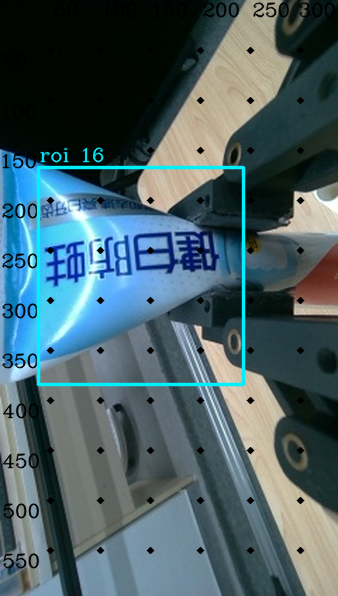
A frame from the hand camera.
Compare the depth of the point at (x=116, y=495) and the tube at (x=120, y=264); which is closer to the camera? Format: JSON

{"answer": "tube at (x=120, y=264)"}

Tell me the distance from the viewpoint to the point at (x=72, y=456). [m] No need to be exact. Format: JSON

{"answer_m": 1.3}

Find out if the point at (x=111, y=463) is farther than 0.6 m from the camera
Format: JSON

{"answer": true}

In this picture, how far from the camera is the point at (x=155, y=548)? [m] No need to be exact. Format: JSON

{"answer_m": 1.2}

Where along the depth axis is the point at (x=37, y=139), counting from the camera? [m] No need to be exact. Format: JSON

{"answer_m": 1.4}

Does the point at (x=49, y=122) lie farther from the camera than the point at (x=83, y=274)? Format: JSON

{"answer": true}

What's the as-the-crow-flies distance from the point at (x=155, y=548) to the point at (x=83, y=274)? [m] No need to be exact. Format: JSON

{"answer_m": 1.5}

